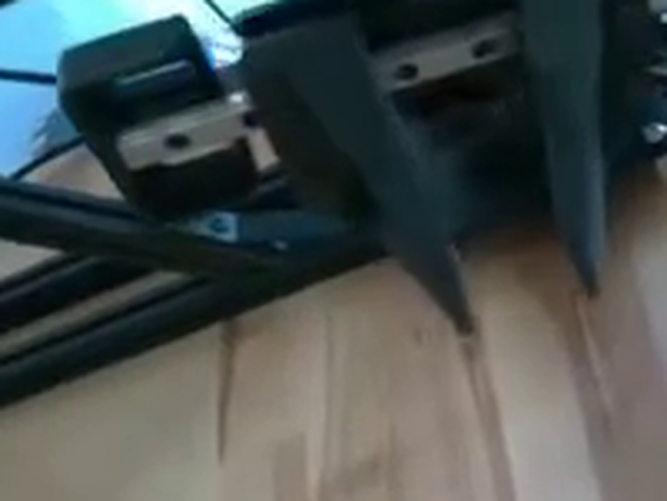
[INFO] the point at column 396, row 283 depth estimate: 50.6 cm.
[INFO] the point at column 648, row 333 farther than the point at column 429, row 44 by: 14.6 cm.
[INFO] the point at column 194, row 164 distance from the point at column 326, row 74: 5.7 cm.
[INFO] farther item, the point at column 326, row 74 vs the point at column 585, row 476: The point at column 585, row 476.
